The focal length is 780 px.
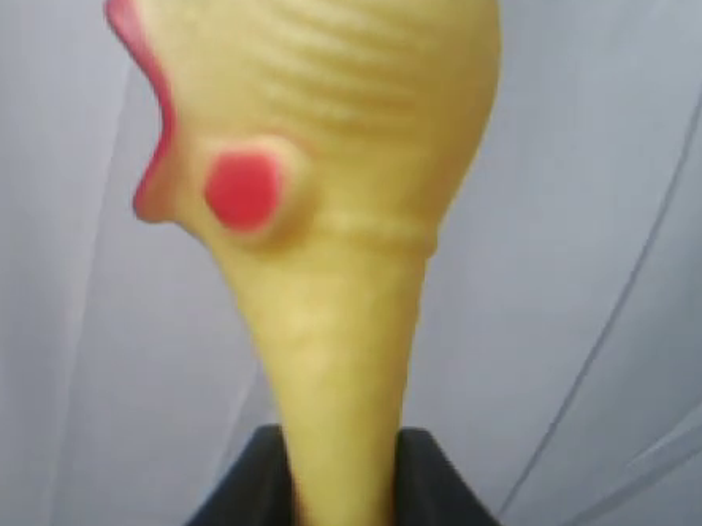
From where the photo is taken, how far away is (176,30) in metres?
0.097

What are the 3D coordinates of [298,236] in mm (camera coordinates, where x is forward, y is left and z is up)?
(96, 6, 3)

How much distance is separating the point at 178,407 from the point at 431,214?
15.60 inches

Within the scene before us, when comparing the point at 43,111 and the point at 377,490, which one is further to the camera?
the point at 43,111

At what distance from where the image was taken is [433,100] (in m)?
0.094

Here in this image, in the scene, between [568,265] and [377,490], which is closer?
[377,490]

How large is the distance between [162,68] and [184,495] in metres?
0.433

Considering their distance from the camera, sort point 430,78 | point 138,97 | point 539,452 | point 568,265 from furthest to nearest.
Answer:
point 539,452
point 568,265
point 138,97
point 430,78

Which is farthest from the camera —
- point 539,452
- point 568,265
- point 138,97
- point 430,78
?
point 539,452

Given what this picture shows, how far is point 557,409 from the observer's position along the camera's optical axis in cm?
46.9

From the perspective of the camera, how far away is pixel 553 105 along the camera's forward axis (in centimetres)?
40.8

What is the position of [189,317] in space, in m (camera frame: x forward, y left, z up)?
(0.447, 0.093, -0.031)

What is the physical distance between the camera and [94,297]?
1.457ft

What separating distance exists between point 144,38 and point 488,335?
0.374m

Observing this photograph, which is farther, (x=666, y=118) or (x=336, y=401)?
(x=666, y=118)

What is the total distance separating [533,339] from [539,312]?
0.017 metres

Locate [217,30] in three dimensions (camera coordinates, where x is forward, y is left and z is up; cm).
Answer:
(9.4, 1.6, 2.8)

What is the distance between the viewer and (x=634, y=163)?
417mm

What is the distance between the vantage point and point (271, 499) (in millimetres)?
91

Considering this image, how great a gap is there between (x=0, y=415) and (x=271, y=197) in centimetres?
45.3

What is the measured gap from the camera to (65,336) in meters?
0.454

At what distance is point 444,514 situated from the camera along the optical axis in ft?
0.290
